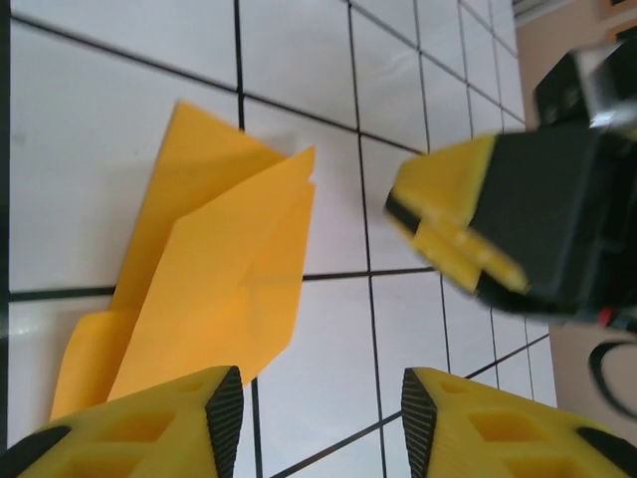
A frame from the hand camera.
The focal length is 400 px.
[INFO] the plane at pixel [220, 270] horizontal side vs hand: left
[INFO] the plane at pixel [220, 270] distance along gripper axis (cm): 8.9
